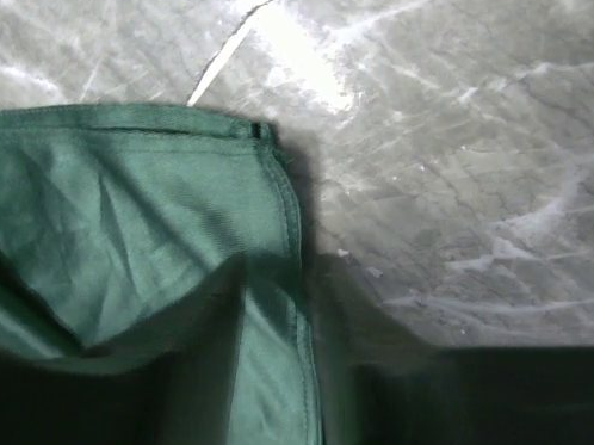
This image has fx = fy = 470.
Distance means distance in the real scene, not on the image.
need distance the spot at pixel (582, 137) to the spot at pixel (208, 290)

3.7 in

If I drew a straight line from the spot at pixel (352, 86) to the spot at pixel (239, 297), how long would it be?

Roughly 2.5 in in a straight line.

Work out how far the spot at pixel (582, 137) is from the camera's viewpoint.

About 4.2 in.

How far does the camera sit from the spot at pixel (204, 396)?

Around 3.3 in.

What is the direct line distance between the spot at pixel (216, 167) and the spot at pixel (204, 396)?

Estimated: 3.3 in.

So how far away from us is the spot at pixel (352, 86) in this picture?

About 4.9 in.

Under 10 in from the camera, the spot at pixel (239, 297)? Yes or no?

Yes

